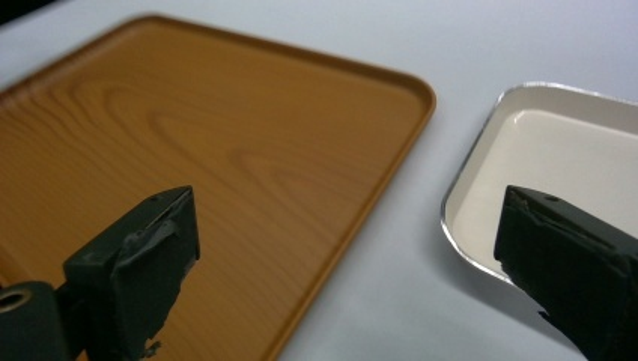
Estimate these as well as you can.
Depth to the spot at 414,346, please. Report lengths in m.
around 0.150 meters
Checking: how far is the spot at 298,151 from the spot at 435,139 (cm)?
around 9.5 centimeters
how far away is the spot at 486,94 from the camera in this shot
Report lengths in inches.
around 9.7 inches
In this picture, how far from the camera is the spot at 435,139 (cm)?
around 22.5 centimeters
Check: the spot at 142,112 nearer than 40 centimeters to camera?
yes
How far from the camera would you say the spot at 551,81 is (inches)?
around 9.7 inches
